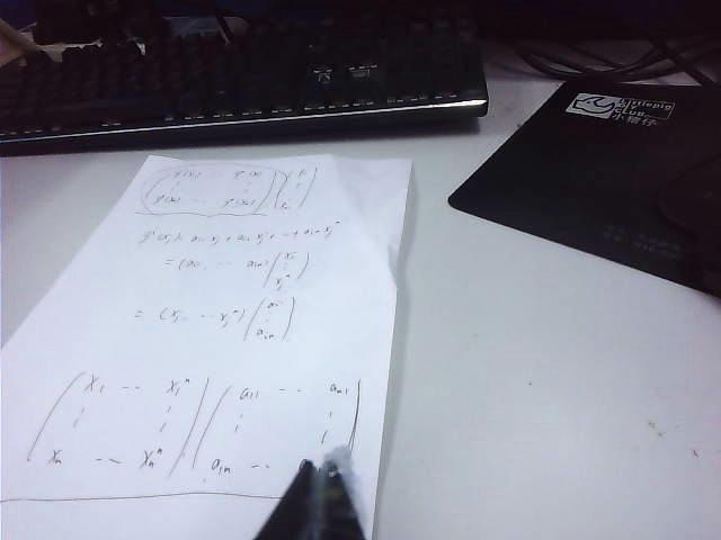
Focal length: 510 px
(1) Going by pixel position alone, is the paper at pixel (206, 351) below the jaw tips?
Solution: no
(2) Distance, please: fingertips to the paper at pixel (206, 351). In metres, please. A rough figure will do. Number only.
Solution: 0.18
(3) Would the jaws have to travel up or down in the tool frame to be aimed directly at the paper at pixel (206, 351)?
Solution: down
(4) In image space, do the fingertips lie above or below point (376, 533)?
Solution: above
